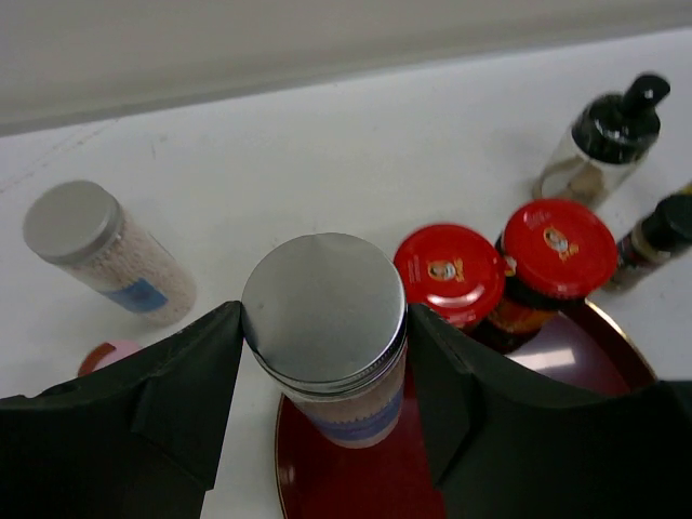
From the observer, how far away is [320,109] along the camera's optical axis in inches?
19.43

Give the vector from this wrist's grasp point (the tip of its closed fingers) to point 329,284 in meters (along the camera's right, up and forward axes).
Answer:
(0.002, 0.010, -0.001)

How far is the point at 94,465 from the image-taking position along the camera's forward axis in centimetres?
6.2

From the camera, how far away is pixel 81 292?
412mm

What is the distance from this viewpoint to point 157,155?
480mm

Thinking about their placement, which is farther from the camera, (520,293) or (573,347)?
(573,347)

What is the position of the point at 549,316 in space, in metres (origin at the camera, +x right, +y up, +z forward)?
(0.144, -0.034, 0.284)

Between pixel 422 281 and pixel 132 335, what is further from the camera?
pixel 132 335

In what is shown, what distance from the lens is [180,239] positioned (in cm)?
43.1

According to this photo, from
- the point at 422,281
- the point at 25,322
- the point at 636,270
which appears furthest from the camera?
the point at 25,322

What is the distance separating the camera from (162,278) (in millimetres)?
341

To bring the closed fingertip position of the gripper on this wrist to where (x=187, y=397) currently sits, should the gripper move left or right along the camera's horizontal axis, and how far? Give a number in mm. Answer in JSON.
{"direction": "left", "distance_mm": 30}

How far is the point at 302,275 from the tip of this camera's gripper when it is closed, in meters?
0.016

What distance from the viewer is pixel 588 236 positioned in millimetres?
253

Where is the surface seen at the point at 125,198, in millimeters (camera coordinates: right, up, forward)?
(-231, 73, 457)

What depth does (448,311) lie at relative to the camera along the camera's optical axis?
0.781 ft

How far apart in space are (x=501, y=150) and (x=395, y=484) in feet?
1.138

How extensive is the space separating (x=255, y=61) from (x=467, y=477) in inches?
21.33

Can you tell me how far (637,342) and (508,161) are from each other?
211 mm

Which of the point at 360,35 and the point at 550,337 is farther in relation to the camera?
the point at 360,35

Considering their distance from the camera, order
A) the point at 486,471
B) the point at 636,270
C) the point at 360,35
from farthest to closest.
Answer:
the point at 360,35
the point at 636,270
the point at 486,471

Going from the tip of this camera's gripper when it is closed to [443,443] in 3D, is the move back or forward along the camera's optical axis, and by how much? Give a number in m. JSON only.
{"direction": "back", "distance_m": 0.048}

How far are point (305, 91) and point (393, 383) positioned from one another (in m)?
0.432

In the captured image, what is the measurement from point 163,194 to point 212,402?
0.391m

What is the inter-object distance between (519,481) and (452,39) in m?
0.576

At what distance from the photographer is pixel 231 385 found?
0.136m

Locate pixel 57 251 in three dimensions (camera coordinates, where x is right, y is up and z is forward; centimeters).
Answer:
(-17.5, 0.9, 26.0)
